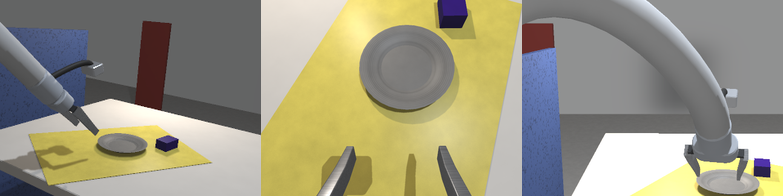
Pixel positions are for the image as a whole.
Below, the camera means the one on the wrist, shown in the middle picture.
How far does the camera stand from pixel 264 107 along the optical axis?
24.4 centimetres

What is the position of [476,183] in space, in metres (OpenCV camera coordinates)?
(0.109, 0.109, 0.187)

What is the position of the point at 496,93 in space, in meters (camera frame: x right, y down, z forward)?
(0.158, -0.006, 0.220)

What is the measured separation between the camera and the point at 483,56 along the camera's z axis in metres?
0.24

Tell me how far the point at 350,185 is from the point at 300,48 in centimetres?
23.3

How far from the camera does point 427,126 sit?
8.42 inches

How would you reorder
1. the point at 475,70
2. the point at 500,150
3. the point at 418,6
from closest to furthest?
1. the point at 500,150
2. the point at 475,70
3. the point at 418,6

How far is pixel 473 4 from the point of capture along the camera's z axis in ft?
0.90

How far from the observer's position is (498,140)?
0.661ft

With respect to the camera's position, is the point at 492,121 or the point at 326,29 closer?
the point at 492,121

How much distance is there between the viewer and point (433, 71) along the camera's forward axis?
23.3cm

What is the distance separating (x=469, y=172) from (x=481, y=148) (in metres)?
0.04

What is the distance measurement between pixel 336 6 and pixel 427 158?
1.011 feet

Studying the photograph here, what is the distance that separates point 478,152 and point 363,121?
16.5 centimetres

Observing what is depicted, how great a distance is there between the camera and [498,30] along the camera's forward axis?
253 millimetres

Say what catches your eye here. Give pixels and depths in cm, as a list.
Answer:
- plate (406, 67): 24.1 cm
- block (451, 13): 23.8 cm

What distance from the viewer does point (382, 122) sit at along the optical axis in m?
0.22
